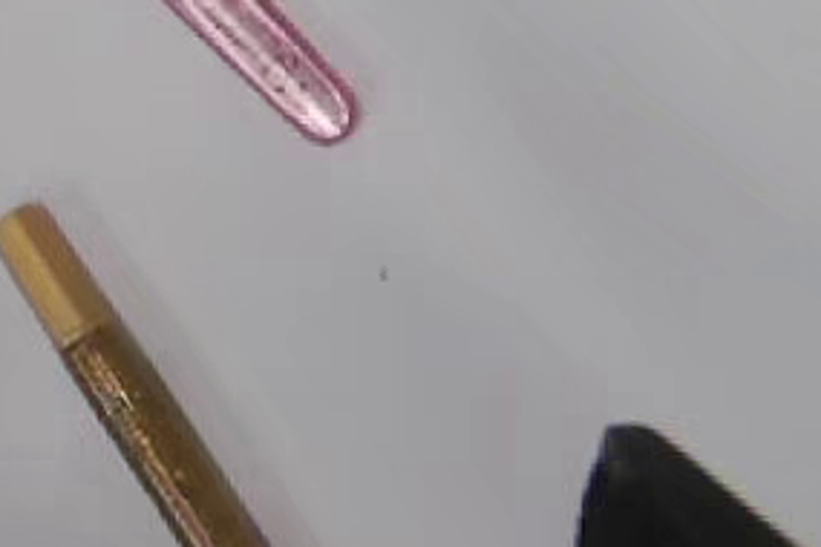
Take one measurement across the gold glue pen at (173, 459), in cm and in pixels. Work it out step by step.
True size ≈ 1.7 cm
Opposite edges: (138, 482), (203, 440)
Apparent size = √((203 - 138)² + (482 - 440)²) = 77 px
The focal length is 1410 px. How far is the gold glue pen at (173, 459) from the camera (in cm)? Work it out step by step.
Distance = focal length × true size / apparent size = 1410 × 1.7 / 77 = 31.1 cm
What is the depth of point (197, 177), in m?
0.313
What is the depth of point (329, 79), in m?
0.304
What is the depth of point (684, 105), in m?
0.295
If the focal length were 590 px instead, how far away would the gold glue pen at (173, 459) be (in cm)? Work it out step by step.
Distance = focal length × true size / apparent size = 590 × 1.7 / 77 = 13.0 cm
